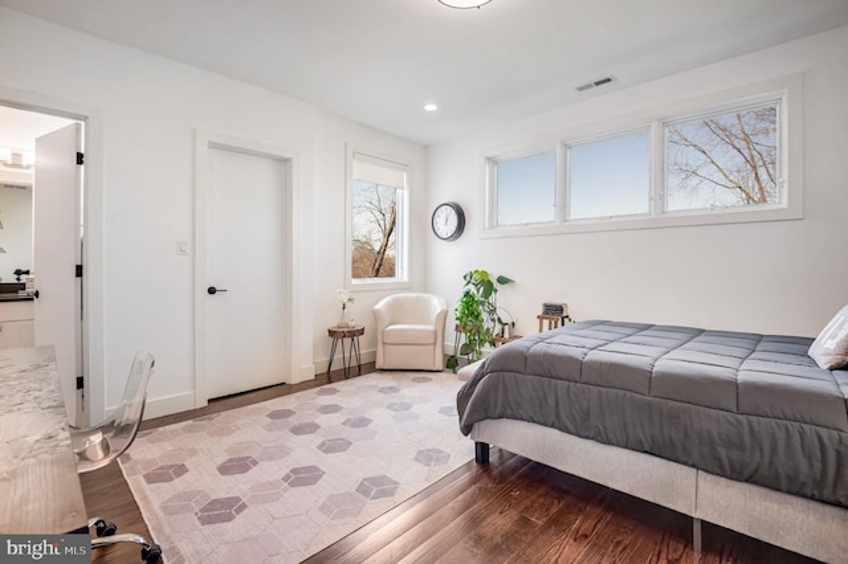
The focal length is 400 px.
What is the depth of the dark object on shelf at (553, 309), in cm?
396.9
